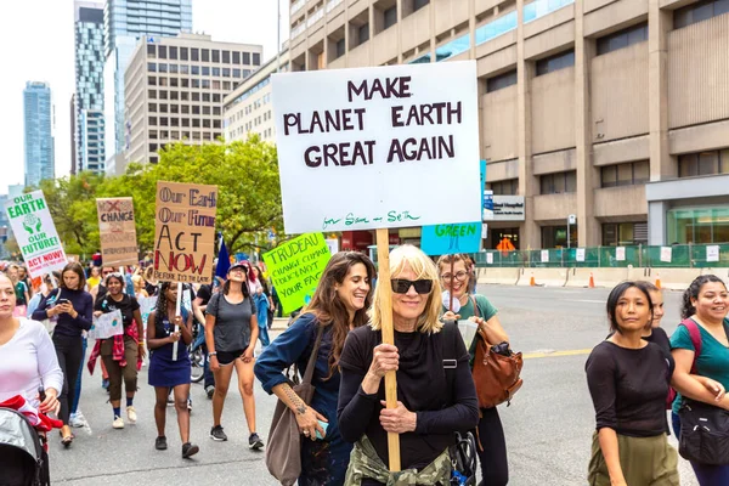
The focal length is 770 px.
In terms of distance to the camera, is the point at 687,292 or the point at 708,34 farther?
the point at 708,34

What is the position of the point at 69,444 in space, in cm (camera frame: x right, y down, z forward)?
(-293, 200, 764)

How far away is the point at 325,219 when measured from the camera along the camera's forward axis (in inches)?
140

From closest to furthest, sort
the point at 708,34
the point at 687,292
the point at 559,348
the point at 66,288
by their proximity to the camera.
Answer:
the point at 687,292 → the point at 66,288 → the point at 559,348 → the point at 708,34

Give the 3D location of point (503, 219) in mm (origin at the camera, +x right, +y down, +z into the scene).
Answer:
(9212, -1569, 50906)

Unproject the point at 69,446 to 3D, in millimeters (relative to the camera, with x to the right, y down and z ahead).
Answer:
(-2916, 2014, 7609)

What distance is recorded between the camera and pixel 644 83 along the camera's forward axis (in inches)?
1674

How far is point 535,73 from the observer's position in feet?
168

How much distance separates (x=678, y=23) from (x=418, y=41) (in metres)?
23.1

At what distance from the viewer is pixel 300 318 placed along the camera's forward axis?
4.26 meters

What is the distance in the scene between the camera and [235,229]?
3550 cm

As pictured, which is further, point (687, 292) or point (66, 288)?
point (66, 288)

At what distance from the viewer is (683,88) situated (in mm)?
40281

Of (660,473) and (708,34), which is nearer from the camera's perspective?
(660,473)

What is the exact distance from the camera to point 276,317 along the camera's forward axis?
70.4 ft

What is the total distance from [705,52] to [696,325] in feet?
129

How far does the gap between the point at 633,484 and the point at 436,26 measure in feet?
186

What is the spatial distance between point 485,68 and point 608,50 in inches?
407

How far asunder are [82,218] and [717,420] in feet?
220

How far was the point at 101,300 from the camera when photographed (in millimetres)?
9398

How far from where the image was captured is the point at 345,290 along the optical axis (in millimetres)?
4227

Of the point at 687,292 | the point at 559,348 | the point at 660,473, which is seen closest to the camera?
the point at 660,473

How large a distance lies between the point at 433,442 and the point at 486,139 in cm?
5307
